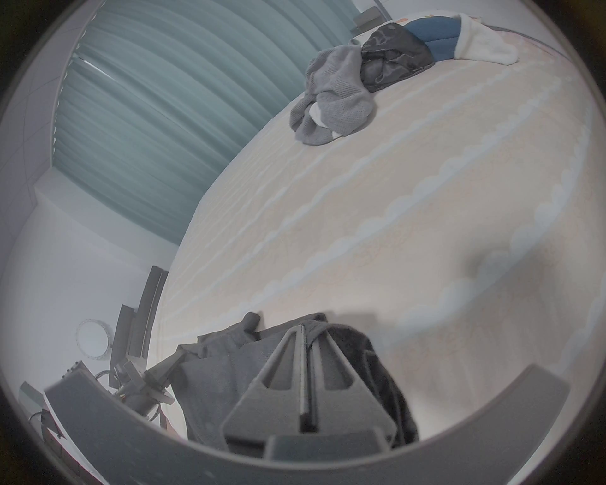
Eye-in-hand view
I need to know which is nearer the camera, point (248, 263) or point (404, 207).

point (404, 207)

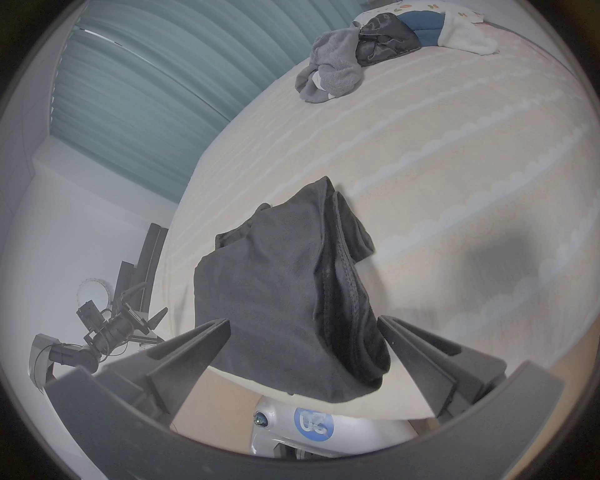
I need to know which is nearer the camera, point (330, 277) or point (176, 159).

point (330, 277)

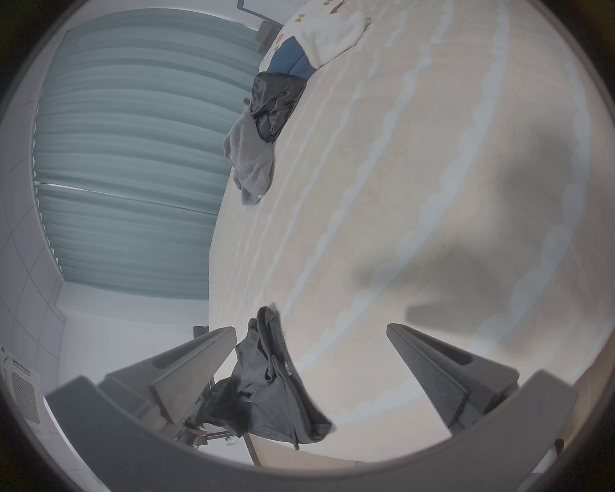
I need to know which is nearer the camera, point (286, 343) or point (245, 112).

point (286, 343)

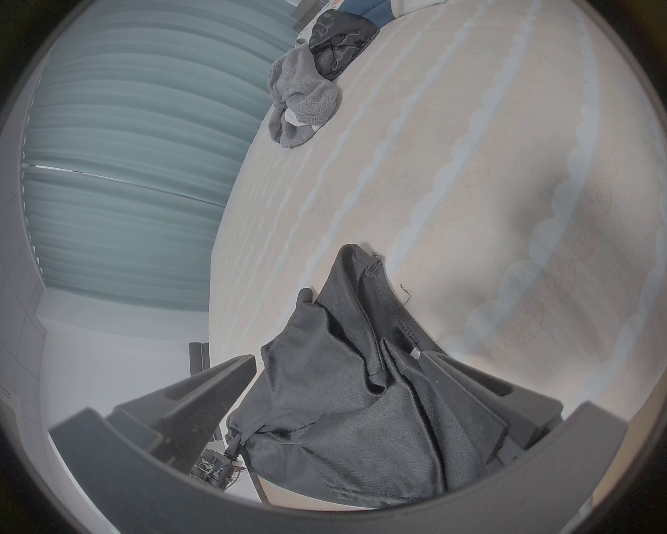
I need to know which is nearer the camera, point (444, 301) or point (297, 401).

point (444, 301)

